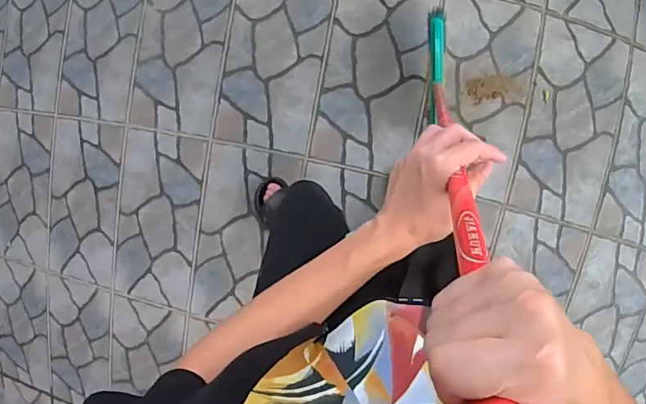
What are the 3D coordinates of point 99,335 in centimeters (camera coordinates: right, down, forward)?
(-82.7, 48.5, 170.8)

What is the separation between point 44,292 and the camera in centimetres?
170.6

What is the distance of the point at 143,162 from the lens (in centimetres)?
155.3

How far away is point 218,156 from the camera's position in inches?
60.60

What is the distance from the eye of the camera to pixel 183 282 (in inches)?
64.20

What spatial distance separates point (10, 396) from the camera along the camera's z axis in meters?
1.85

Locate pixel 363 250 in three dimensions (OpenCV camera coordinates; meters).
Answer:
(0.038, 0.045, 0.470)

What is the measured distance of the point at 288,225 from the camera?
33.71 inches

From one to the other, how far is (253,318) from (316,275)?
0.07m

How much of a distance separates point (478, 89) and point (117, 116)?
3.644ft

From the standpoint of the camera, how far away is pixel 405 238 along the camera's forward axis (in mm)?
470

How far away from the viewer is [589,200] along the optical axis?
1.37 m

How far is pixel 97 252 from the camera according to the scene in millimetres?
1650

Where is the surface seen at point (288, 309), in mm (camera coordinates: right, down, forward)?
(-30, 95, 440)
